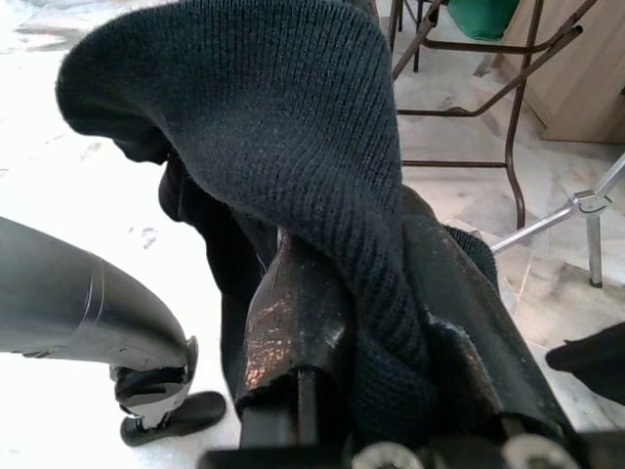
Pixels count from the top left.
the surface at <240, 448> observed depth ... 6 centimeters
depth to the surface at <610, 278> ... 105 centimeters
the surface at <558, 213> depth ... 85 centimeters
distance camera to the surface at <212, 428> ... 74 centimeters
